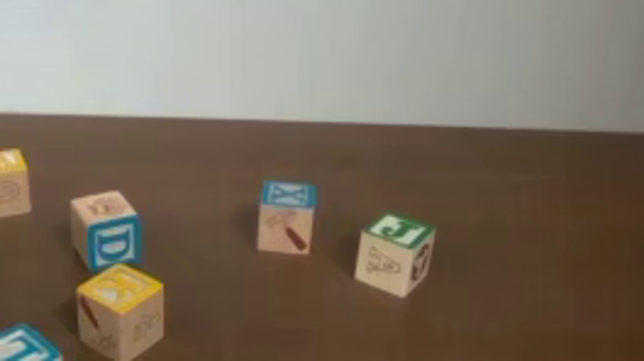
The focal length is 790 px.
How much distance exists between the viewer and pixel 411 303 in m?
0.437

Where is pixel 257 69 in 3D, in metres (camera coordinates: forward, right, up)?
(0.625, -0.052, 0.087)

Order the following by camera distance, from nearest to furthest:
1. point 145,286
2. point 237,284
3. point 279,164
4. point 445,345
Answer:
point 145,286 → point 445,345 → point 237,284 → point 279,164

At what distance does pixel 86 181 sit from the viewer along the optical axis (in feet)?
1.708

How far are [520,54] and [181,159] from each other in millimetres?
278

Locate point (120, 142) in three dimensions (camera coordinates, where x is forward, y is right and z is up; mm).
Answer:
(581, -151, 29)

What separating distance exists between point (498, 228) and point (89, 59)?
0.326 meters

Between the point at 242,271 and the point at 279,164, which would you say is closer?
the point at 242,271

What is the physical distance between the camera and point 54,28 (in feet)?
1.927

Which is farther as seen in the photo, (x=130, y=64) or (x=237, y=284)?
(x=130, y=64)

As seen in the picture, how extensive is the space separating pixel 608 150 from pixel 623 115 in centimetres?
4.8

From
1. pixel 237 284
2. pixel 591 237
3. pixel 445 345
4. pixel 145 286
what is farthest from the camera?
pixel 591 237

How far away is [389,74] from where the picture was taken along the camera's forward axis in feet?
2.110

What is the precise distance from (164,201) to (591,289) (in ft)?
0.847

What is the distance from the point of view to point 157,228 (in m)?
0.478

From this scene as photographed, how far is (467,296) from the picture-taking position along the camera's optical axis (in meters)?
0.451

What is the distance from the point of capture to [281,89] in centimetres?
63.6

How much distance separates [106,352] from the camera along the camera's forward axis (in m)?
0.367

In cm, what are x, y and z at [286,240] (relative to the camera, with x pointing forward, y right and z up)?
(46.6, -2.2, -3.5)

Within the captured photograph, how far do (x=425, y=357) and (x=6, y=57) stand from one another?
39.8cm

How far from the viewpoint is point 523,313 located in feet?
1.454

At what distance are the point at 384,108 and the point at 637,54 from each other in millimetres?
197
